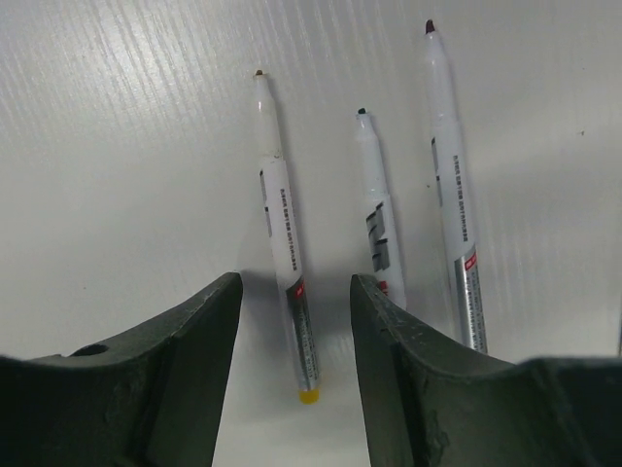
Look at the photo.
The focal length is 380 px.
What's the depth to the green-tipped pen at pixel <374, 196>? 13.9 centimeters.
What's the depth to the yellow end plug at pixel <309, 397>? 15.9 centimeters.
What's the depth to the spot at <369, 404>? 9.8 centimeters.
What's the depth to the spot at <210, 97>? 13.4 centimeters.
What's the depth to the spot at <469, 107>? 13.0 centimeters.
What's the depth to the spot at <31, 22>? 13.1 centimeters.
